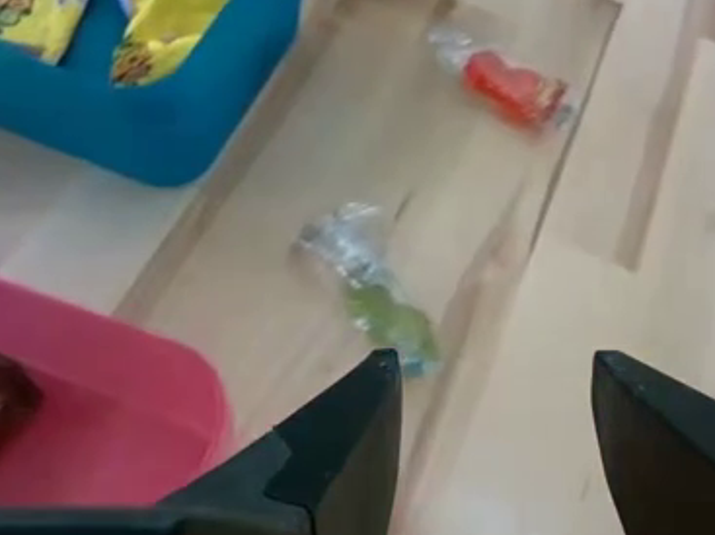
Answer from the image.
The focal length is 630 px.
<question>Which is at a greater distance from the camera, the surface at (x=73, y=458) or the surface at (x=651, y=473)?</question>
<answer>the surface at (x=73, y=458)</answer>
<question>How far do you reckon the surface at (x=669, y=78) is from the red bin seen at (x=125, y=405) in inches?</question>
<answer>11.0 inches</answer>
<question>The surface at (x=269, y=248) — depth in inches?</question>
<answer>9.8 inches</answer>
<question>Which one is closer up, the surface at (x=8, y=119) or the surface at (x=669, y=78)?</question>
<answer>the surface at (x=8, y=119)</answer>
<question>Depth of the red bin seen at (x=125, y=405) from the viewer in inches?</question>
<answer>8.6 inches</answer>
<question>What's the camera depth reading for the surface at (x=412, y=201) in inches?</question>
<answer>10.2 inches</answer>
